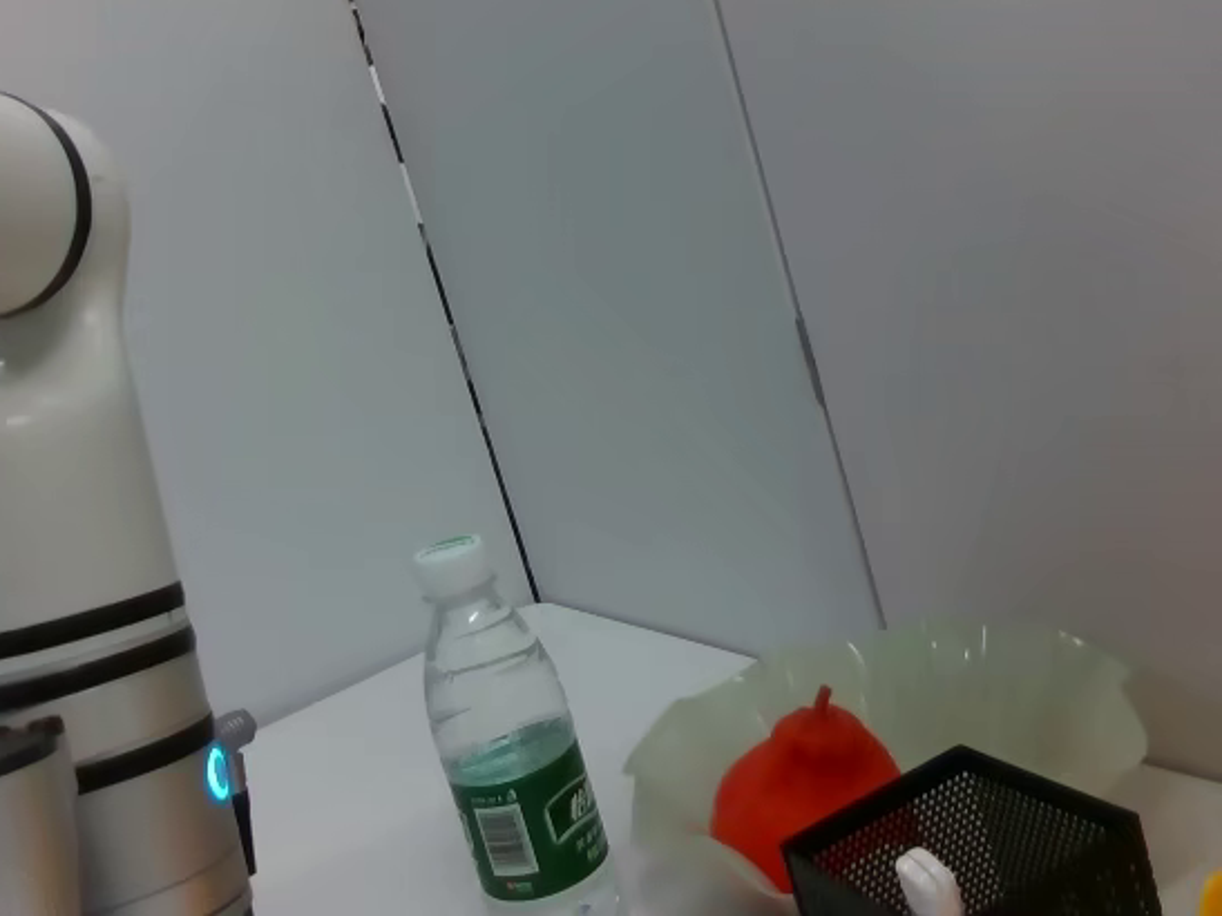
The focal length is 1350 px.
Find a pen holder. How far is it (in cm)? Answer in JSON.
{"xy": [966, 852], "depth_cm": 42.5}
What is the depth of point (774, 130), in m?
0.665
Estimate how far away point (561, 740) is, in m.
0.581
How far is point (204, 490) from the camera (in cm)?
96.2
